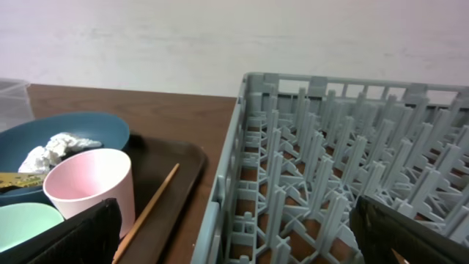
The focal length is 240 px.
After mirroring the image top-to-bottom, is the dark blue plate located at column 97, row 125 on the right or left side?
[A] right
[B] left
-> [B] left
To extend this photo's scene beyond the pinkish-white cup located at column 90, row 178, continuing away from the gripper, should I add canvas on the left or right edge?
[A] left
[B] right
-> [A] left
Turned upside down, would this picture show the pinkish-white cup located at column 90, row 178 on the gripper's right?
[A] yes
[B] no
-> [A] yes
